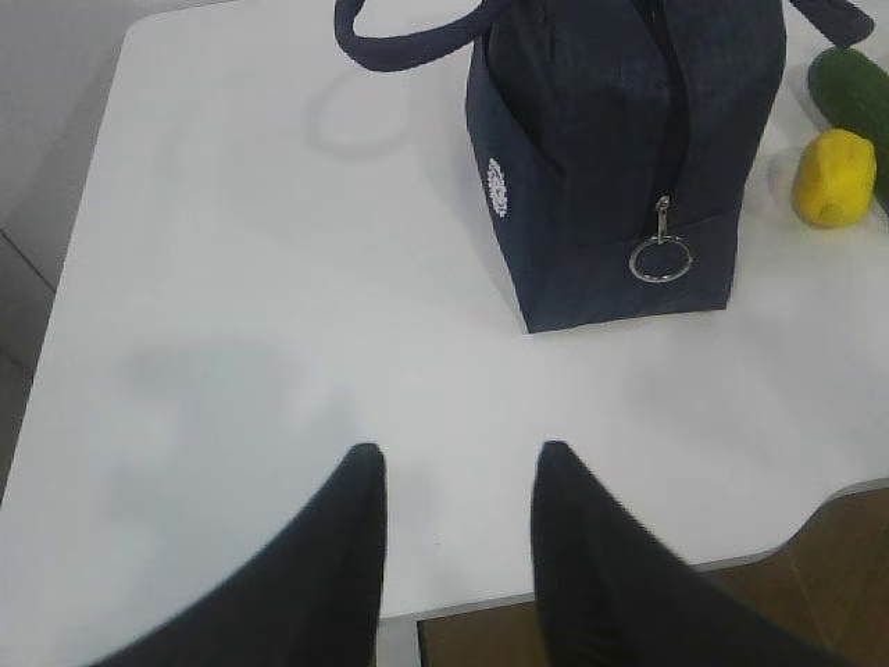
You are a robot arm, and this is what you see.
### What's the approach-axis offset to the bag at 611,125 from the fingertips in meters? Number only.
0.233

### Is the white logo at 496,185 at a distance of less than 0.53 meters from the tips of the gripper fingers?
yes

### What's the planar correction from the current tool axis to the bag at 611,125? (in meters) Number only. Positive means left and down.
[-0.074, -0.041]

